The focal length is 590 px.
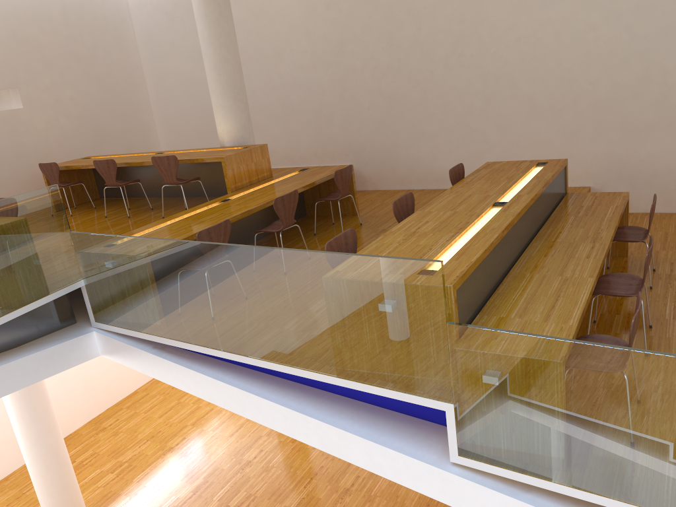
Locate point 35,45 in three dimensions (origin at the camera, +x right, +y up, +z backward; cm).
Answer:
(-416, 287, -806)

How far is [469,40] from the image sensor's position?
6.91 metres

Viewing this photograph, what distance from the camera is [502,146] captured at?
713 cm

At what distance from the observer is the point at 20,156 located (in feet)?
26.0

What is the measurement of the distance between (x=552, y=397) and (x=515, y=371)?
0.19 metres

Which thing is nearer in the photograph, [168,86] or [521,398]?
[521,398]

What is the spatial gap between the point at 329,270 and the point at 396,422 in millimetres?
1046

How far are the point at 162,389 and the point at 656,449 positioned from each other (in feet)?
27.9

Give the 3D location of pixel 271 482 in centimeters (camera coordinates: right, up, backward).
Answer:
(-78, -268, -685)

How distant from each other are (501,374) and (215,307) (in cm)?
191

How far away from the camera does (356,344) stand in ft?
10.6

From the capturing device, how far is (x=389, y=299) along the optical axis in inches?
118

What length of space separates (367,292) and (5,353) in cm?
294

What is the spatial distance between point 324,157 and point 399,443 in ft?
18.8

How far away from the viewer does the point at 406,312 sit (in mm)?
2961

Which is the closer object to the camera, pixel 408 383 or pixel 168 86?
pixel 408 383

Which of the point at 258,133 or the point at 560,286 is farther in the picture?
the point at 258,133

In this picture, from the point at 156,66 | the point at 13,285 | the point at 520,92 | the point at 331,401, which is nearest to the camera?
the point at 331,401

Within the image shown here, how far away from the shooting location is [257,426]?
326 inches

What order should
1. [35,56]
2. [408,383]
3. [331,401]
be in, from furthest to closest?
[35,56] → [331,401] → [408,383]

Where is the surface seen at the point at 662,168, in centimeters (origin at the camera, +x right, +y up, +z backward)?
(352, 92, -635)

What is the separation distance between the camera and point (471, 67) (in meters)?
7.00

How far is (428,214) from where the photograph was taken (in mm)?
4230
